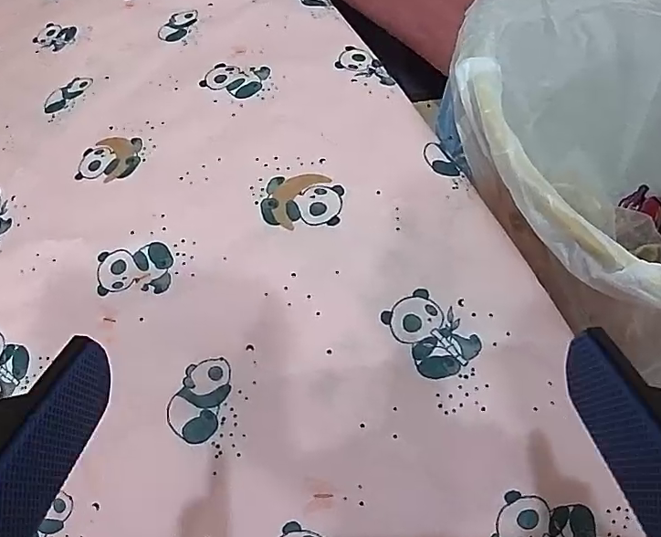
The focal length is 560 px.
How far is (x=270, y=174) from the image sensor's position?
0.245 metres

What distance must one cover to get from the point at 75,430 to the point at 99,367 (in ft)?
0.049

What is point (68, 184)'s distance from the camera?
0.254m

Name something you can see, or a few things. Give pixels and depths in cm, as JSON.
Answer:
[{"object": "pink panda-print cloth", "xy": [113, 236], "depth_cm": 23.6}]

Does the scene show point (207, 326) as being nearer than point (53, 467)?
No

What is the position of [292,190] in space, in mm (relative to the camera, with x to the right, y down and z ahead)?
(-16, -33, 240)

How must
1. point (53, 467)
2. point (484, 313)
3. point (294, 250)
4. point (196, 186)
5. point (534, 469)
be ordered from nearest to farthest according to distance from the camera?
1. point (53, 467)
2. point (534, 469)
3. point (484, 313)
4. point (294, 250)
5. point (196, 186)

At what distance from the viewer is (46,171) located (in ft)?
0.854

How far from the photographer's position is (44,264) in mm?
232

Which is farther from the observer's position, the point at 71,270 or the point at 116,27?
the point at 116,27

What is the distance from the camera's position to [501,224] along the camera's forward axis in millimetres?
233

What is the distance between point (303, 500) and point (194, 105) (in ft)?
0.644

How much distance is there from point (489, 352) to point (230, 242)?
112 millimetres

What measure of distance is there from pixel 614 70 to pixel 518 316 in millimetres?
253

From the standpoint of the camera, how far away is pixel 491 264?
21.2 cm

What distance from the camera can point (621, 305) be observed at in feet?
0.658

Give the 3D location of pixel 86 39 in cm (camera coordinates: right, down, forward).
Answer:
(-16.0, -14.3, 31.7)

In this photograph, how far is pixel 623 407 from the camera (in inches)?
3.34
